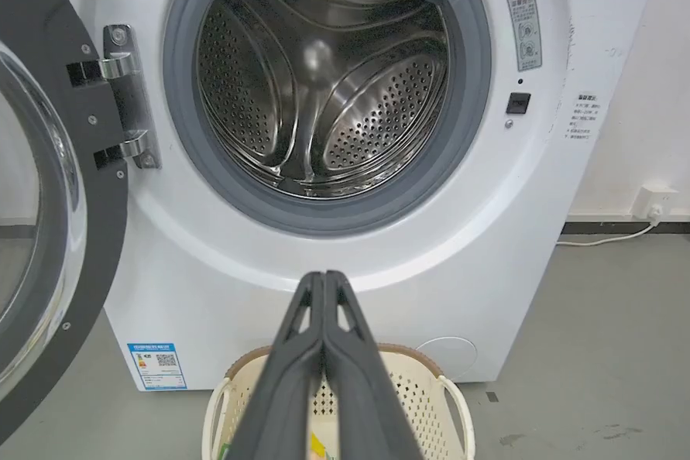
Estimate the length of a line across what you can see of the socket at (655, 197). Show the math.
Actual span ~ 10.2 cm
Edge pixels: (648, 219), (660, 184)
Span in pixels = sqrt((660 - 648)**2 + (219 - 184)**2) = 37 px
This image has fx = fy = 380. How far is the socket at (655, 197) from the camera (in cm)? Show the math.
Distance = focal length * actual span / span in pixels = 380 * 10.2 / 37 = 104.8 cm
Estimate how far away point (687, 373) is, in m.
0.70
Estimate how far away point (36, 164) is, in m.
0.26
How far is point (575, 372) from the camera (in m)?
0.70
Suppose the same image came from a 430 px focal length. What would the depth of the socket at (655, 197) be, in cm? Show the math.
Distance = focal length * actual span / span in pixels = 430 * 10.2 / 37 = 118.5 cm
